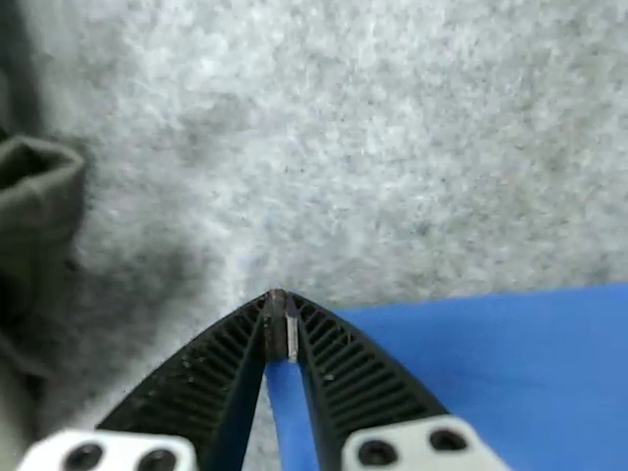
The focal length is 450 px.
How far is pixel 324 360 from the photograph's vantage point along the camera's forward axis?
0.098 m

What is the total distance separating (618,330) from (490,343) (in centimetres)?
3.3

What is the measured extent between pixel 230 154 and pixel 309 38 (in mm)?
34

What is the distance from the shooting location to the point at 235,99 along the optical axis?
0.111 m

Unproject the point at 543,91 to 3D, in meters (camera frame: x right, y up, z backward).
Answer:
(0.059, 0.034, -0.110)

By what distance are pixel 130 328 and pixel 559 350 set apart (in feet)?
0.377

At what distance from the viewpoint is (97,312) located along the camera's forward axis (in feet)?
0.396

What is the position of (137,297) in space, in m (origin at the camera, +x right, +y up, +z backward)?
(-0.044, -0.018, -0.120)

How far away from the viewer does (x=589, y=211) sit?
0.378 feet

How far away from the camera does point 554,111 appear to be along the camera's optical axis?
11.1cm

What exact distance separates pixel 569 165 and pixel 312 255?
69 millimetres

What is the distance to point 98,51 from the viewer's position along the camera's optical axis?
109 mm

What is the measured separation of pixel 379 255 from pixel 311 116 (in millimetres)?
40

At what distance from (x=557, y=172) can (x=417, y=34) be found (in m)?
0.050

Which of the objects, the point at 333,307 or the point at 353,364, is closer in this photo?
the point at 353,364

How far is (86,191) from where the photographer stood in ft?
0.377

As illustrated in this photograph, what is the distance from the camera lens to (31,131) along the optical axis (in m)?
0.112

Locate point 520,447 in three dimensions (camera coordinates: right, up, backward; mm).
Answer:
(60, -60, -123)

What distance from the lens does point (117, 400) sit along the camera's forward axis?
0.126 meters
